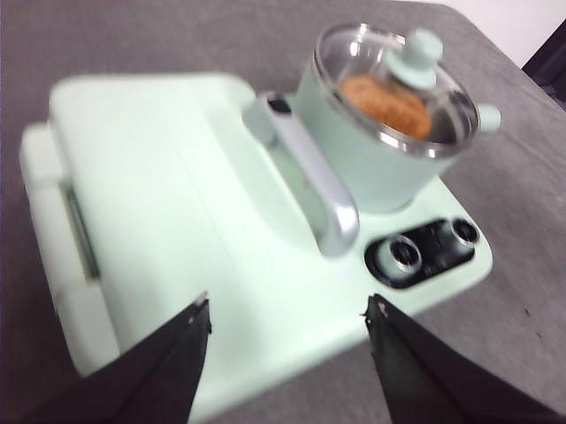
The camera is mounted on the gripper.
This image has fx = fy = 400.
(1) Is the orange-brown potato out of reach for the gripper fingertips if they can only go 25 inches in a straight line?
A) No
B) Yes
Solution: A
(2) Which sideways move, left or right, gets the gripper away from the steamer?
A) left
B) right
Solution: A
